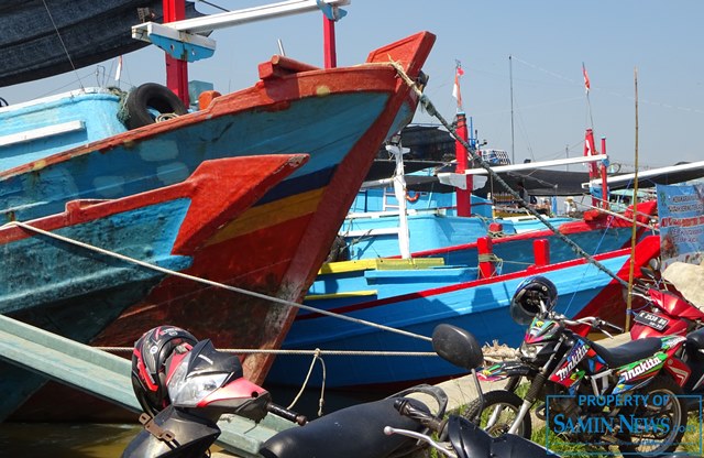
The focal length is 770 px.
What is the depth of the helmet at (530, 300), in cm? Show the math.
Edges: (528, 277), (528, 325)
Physical size ≈ 26.9 cm
Size in pixels = 325 - 277 = 48 px
Distance from the camera = focal length * physical size / size in pixels = 770 * 26.9 / 48 = 431.5 cm
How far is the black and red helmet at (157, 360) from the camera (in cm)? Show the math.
Edges: (181, 328), (143, 411)
Physical size ≈ 25.1 cm
Size in pixels = sqrt((181 - 143)^2 + (411 - 328)^2) = 91 px
Distance from the camera = focal length * physical size / size in pixels = 770 * 25.1 / 91 = 212.4 cm
